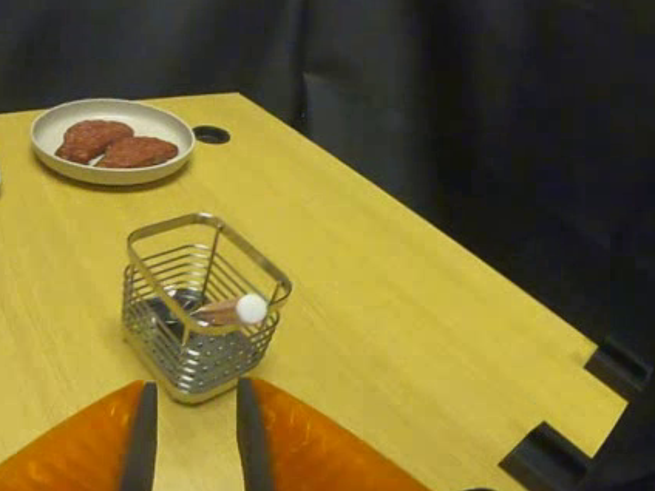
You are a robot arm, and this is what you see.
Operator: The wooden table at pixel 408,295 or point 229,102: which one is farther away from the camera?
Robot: Point 229,102, by depth.
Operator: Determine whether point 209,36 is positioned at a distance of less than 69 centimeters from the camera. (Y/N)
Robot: N.
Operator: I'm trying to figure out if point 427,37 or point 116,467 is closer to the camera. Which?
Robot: That would be point 116,467.
